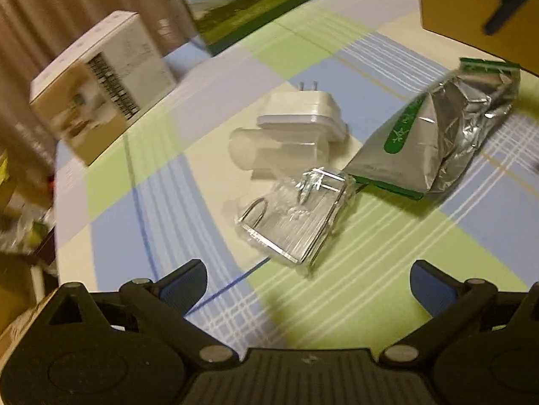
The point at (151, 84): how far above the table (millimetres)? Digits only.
30
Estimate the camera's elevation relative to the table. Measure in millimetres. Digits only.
212
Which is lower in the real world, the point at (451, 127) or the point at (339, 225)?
point at (339, 225)
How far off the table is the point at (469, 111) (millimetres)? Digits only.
24
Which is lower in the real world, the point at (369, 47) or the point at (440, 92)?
point at (369, 47)
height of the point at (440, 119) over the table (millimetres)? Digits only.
37
